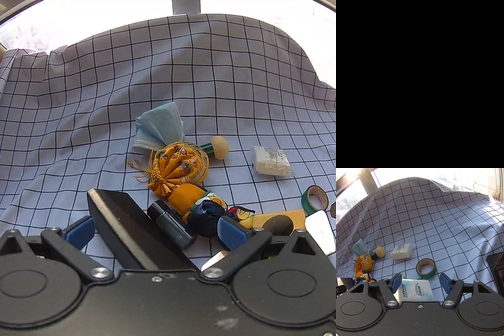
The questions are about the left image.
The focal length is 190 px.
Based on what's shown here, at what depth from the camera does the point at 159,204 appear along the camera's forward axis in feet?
0.774

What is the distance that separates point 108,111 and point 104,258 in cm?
24.4

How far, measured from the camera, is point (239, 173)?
0.943ft

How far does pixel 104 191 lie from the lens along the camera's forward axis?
0.220 meters

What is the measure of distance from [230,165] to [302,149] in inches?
6.49

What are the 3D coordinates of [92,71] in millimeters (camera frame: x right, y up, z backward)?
(-151, 199, -339)

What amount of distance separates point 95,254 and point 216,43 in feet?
1.347

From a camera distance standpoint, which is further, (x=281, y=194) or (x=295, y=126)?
(x=295, y=126)

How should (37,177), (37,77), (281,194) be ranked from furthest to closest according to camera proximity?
1. (37,77)
2. (37,177)
3. (281,194)

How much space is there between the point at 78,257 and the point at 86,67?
0.388 m

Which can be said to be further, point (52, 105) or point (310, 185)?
point (52, 105)

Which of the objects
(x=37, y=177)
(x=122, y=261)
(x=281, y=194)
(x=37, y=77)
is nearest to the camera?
(x=122, y=261)

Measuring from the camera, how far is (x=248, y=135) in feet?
1.097

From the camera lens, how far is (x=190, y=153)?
0.254m

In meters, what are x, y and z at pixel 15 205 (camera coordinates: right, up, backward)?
(-0.266, -0.067, -0.257)

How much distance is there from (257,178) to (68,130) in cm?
35.0

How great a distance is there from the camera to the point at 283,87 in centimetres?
33.8

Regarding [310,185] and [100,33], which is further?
[100,33]

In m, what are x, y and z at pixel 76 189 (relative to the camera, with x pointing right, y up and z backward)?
(-0.147, -0.035, -0.285)

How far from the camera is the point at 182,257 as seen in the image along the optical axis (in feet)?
0.636

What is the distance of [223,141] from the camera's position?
0.950 ft

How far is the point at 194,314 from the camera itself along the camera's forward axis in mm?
42

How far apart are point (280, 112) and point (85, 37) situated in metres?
0.438
